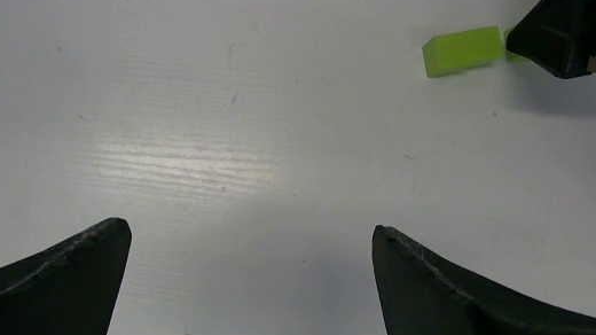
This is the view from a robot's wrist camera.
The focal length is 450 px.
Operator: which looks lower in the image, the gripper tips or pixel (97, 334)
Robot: pixel (97, 334)
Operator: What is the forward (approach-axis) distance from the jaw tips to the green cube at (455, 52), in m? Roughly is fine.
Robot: 0.20 m
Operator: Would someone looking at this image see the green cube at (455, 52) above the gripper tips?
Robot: yes
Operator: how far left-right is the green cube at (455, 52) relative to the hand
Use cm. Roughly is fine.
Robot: right by 14 cm
